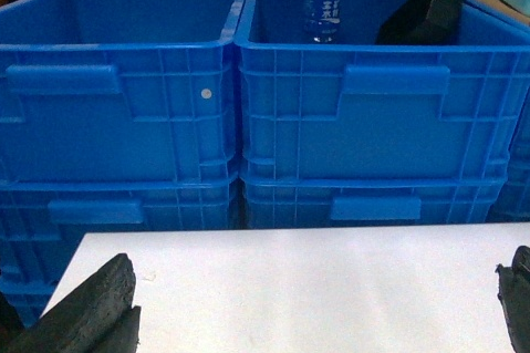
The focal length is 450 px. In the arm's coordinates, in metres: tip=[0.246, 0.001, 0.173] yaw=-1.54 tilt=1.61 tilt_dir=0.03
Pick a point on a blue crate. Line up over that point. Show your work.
Blue crate: pixel (80, 82)
Where the gripper would land: below the image
Gap right in the image ≈ -0.198 m
Gap up in the image ≈ 0.332 m
Image right, in the arm's axes = (cos(yaw), sin(yaw)) = (cos(-1.54), sin(-1.54)) = (0.031, -1.000)
Image up, in the arm's axes = (-sin(yaw), cos(yaw)) = (1.000, 0.031)
Move = gap right * image right + gap up * image up = -0.198 * (0.031, -1.000) + 0.332 * (1.000, 0.031) = (0.326, 0.208) m
Goal = tip + move = (0.246, 0.001) + (0.326, 0.208) = (0.572, 0.209) m
Length of the move = sqrt(0.326^2 + 0.208^2) = 0.387 m
Lined up to begin with (within 0.02 m)? 0.387 >= 0.02, so no
